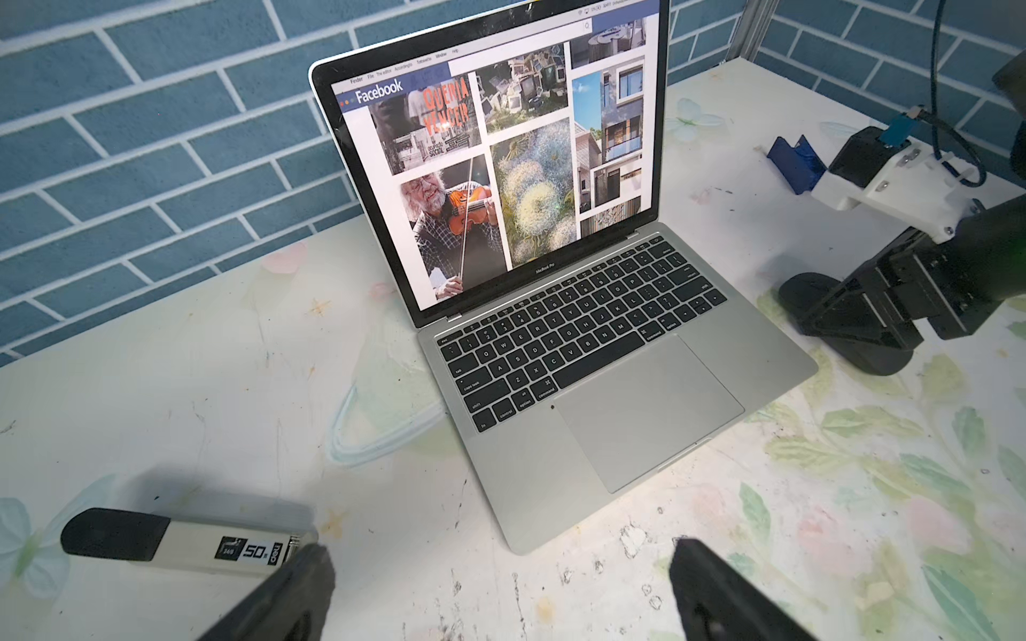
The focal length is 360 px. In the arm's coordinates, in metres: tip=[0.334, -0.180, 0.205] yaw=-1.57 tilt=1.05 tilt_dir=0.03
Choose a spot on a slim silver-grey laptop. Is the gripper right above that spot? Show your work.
Slim silver-grey laptop: pixel (596, 350)
Where the gripper would land: (513, 578)
Offset right in the picture ≈ 0.082 m
Offset up in the picture ≈ 0.171 m
Picture right, in the arm's axes = (cos(yaw), sin(yaw)) = (cos(-1.57), sin(-1.57)) = (0.001, -1.000)
Picture up, in the arm's axes = (-sin(yaw), cos(yaw)) = (1.000, 0.001)
Move = offset right × picture right + offset up × picture up = 0.082 × (0.001, -1.000) + 0.171 × (1.000, 0.001) = (0.171, -0.082) m
Target = tip + move = (0.334, -0.180) + (0.171, -0.082) = (0.505, -0.262) m
Length of the move = √(0.171² + (-0.082)²) = 0.190 m
Lined up (within 0.02 m)? 0.190 ≥ 0.02, so no
